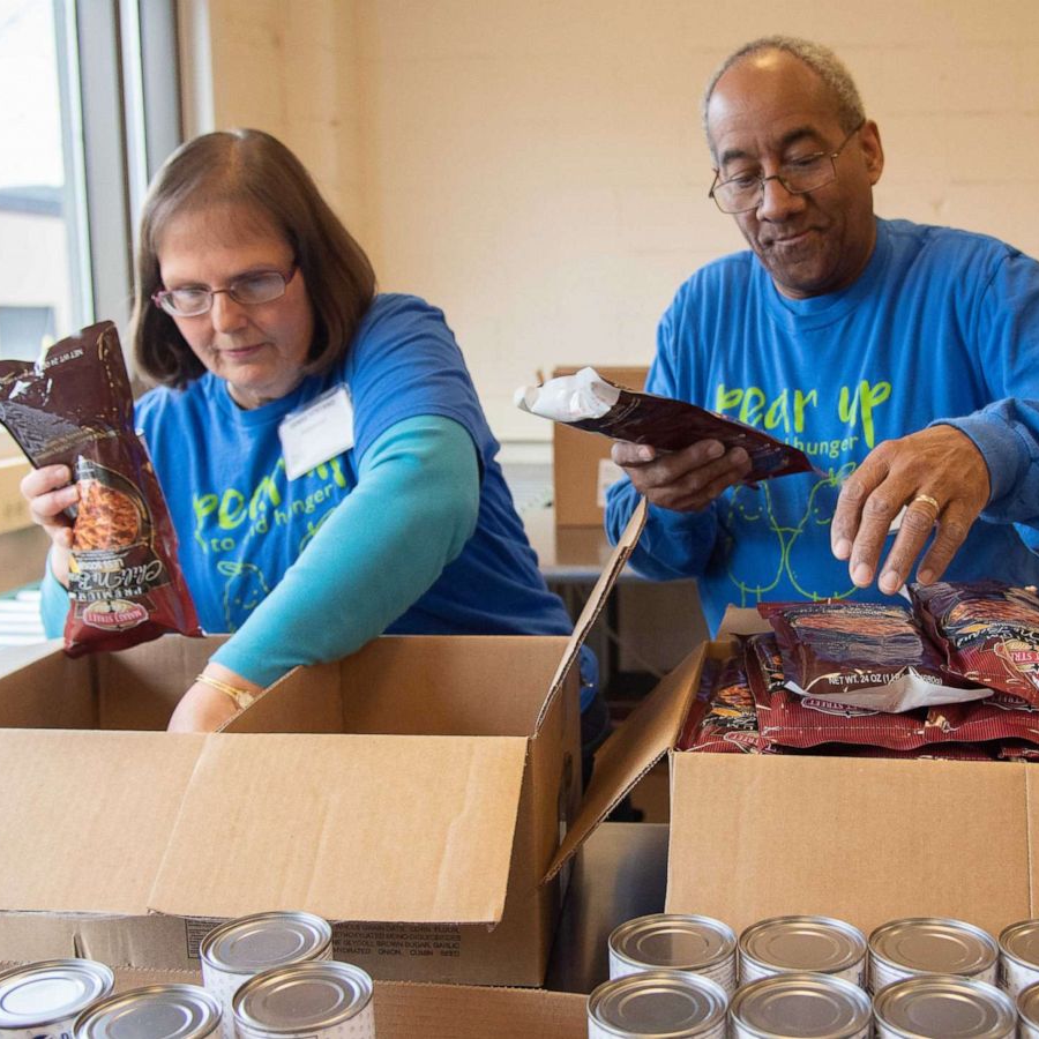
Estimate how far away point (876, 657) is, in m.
1.078
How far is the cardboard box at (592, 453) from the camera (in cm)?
316.6
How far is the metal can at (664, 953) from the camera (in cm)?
77.3
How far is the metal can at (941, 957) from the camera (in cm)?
77.3
